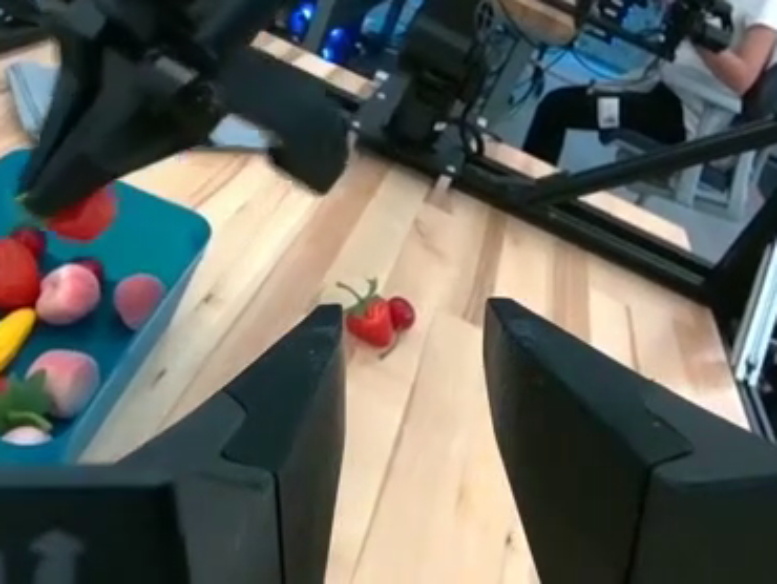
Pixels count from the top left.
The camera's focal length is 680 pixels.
(1) tool tip to the strawberry at (3, 272), distance please
Give it in millimetres. No need to be exact. Spell it out.
Solution: Three hundred twenty-three millimetres
